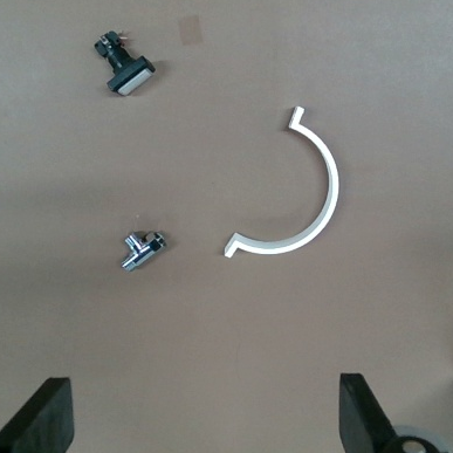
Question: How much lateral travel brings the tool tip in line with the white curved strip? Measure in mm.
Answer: Right by 13 mm.

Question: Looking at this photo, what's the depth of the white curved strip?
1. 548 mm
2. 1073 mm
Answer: 1

